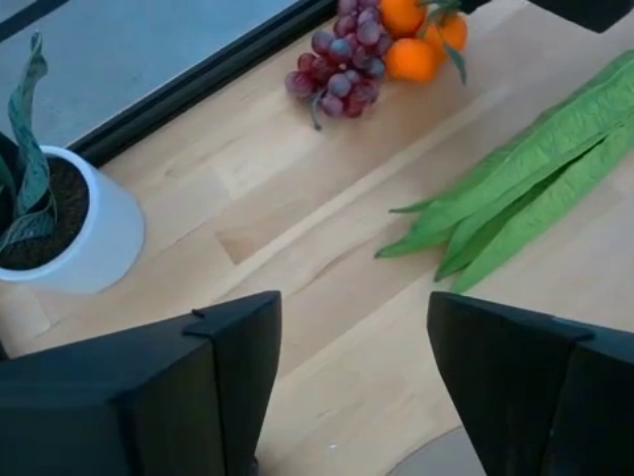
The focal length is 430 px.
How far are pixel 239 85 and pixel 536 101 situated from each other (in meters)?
0.265

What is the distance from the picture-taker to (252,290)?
344 mm

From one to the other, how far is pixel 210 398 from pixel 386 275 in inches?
11.47

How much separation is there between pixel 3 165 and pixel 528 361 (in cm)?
28.1

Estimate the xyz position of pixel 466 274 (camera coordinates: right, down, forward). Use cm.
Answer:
(11.3, 2.7, 32.1)

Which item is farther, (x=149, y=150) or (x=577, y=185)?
(x=149, y=150)

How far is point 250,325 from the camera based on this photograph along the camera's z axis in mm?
77

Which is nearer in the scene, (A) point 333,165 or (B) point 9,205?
(B) point 9,205

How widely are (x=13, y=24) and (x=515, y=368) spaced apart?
5.652 feet

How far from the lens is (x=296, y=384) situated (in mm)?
323

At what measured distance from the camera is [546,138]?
30.1 cm

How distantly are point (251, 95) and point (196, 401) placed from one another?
0.369 m

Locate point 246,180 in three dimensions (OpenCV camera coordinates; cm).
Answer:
(-6.1, -4.9, 36.9)

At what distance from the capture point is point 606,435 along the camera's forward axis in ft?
0.184

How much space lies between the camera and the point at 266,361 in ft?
0.294

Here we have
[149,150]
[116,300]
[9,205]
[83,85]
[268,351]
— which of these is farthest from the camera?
[83,85]

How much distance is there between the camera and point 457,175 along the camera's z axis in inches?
14.20

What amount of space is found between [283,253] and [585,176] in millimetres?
238

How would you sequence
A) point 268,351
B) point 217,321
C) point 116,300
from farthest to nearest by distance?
1. point 116,300
2. point 268,351
3. point 217,321

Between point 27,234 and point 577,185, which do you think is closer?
point 27,234

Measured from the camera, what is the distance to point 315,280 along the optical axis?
344mm

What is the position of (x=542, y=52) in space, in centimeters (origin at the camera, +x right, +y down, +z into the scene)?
(20.4, -16.8, 38.5)

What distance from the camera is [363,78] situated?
35.4cm
